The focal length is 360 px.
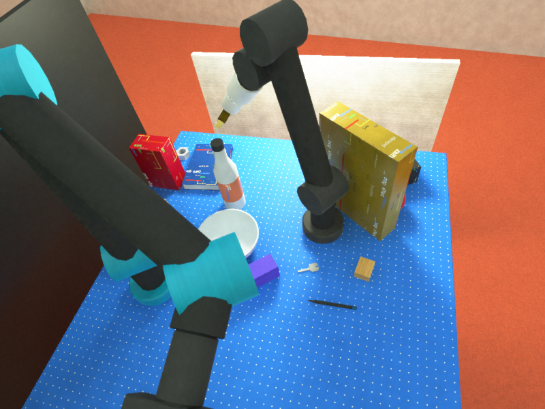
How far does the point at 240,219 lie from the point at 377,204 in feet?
1.151

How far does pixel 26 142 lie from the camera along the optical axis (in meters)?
0.434

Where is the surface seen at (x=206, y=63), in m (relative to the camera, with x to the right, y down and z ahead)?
(-0.235, -0.503, 1.289)

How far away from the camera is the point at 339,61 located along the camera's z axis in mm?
1160

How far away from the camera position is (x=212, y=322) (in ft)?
1.364

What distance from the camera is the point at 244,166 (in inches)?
43.75

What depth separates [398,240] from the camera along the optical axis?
89.5cm

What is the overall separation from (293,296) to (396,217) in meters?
0.312

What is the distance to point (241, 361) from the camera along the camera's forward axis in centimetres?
76.1

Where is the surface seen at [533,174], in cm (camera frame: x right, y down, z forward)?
(147.5, -17.2, 204.0)

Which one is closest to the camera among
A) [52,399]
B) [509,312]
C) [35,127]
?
[35,127]

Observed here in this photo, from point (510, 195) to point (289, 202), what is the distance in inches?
62.25

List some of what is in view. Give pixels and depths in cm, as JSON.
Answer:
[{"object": "book", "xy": [203, 168], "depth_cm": 109.1}, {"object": "block", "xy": [364, 268], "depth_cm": 83.6}, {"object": "box", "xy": [158, 161], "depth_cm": 98.9}]

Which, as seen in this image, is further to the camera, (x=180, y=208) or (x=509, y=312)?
(x=509, y=312)

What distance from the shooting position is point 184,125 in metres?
2.655

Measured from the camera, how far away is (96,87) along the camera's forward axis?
1056 mm

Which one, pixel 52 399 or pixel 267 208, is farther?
pixel 267 208

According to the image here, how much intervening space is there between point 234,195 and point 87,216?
40.8 cm
